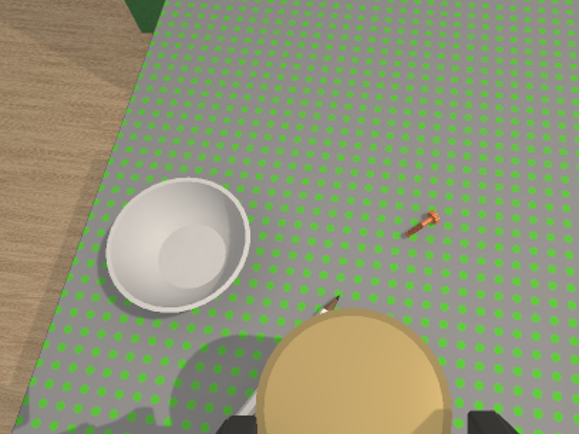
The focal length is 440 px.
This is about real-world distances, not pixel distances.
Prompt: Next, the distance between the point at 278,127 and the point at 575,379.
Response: Around 26.4 centimeters, point to point.

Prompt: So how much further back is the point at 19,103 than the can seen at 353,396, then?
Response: The point at 19,103 is 115.4 centimeters farther back.

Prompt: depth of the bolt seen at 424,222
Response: It's about 29.2 centimeters away.

